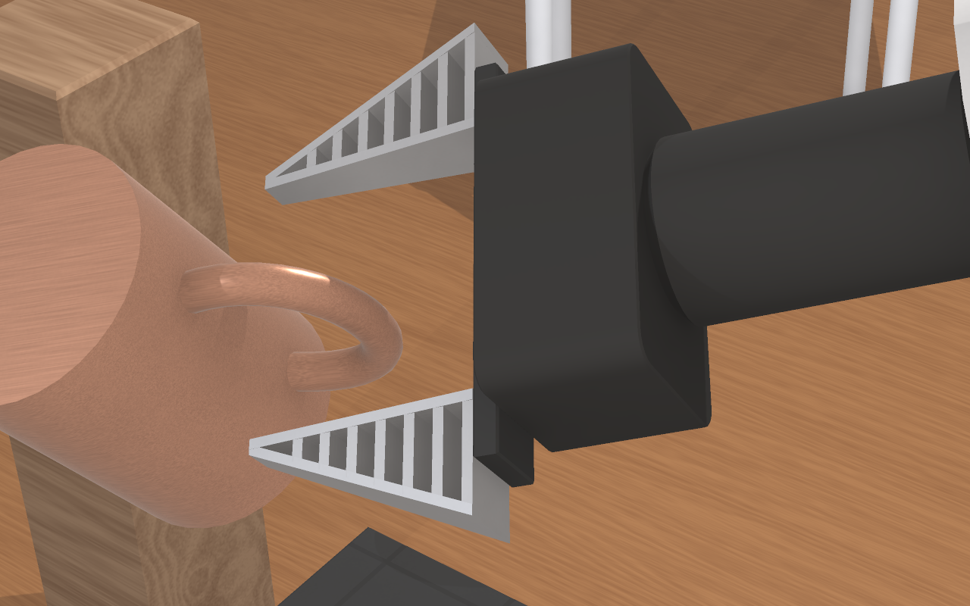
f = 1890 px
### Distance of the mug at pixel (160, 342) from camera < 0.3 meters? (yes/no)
No.

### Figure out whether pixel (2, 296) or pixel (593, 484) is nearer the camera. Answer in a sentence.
Out of pixel (593, 484) and pixel (2, 296), closest to the camera is pixel (2, 296).

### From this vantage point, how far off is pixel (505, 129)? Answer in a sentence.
In this image, the depth of pixel (505, 129) is roughly 0.414 meters.

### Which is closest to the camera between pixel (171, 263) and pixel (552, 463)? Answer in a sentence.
In this photo, of pixel (171, 263) and pixel (552, 463), the one closer to the camera is pixel (171, 263).

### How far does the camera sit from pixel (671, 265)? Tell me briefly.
Pixel (671, 265) sits 0.392 meters from the camera.

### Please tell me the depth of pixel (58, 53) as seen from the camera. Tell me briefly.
Pixel (58, 53) is at a depth of 1.297 meters.

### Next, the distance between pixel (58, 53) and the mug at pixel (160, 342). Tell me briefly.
Straight-line distance, pixel (58, 53) to the mug at pixel (160, 342): 0.917 meters.

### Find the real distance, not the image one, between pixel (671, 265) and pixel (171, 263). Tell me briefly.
From pixel (671, 265) to pixel (171, 263) it is 0.115 meters.

